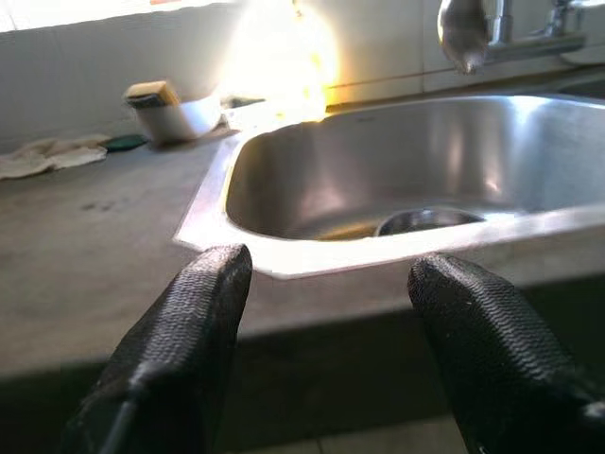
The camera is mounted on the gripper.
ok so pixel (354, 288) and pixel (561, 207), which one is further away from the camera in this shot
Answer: pixel (561, 207)
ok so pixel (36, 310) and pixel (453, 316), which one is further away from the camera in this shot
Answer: pixel (36, 310)
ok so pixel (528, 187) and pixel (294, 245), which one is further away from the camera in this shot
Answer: pixel (528, 187)
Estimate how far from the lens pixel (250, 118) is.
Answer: approximately 0.607 meters
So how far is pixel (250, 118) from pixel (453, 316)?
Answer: approximately 0.572 meters
